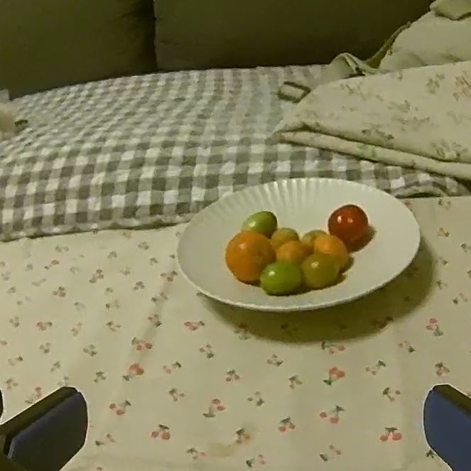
Would it be wrong to deny that the red tomato at <348, 223> is to the left of the orange at <249, 251>, from the camera's perspective?
[A] no
[B] yes
Answer:
A
Along the image's horizontal, which way should someone push the orange at <249, 251> to move it toward the red tomato at <348, 223>, right or left?
[A] left
[B] right
Answer:
B
